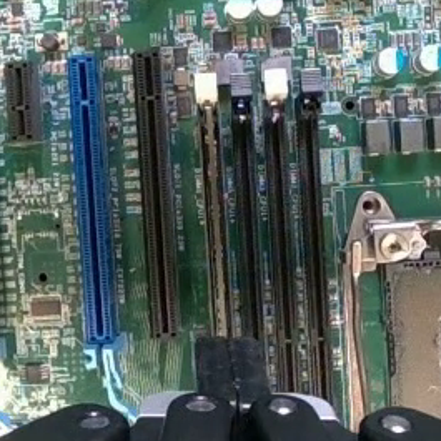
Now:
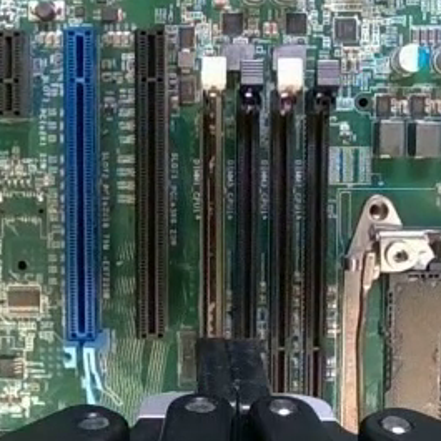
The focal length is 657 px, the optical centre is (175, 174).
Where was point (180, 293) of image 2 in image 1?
[190, 295]
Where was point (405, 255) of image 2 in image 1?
[398, 246]
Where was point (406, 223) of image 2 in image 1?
[399, 216]
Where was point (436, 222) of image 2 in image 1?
[427, 213]
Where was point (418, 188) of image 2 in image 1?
[408, 182]
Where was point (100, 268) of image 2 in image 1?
[114, 276]
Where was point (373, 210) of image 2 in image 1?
[366, 205]
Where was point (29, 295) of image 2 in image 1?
[50, 304]
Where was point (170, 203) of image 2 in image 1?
[176, 211]
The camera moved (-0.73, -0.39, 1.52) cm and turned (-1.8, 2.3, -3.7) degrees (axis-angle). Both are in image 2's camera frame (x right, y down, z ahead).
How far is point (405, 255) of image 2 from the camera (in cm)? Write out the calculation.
In image 1: (398, 246)
Lens distortion: small
With the camera's turn undone = (398, 246) rotated by (1.8, -2.3, 3.7) degrees = (364, 238)
Shift in x = 364 − 405 = -41 px
Pixels from centre = 364 − 175 = 189 px
Depth = (focal length × move right − pixels from centre × move ahead) / shift = (657 × (-0.73) − 189 × 1.52) / (-41) = (-479.61 − 287.28) / (-41) = -766.89 / (-41) = 18.7 cm
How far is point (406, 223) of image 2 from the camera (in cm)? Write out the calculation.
In image 1: (399, 216)
Lens distortion: small
With the camera's turn undone = (399, 216) rotated by (1.8, -2.3, 3.7) degrees = (367, 208)
Shift in x = 367 − 406 = -39 px
Pixels from centre = 367 − 175 = 192 px
Depth = (focal length × move right − pixels from centre × move ahead) / shift = (657 × (-0.73) − 192 × 1.52) / (-39) = (-479.61 − 291.84) / (-39) = -771.45 / (-39) = 19.8 cm
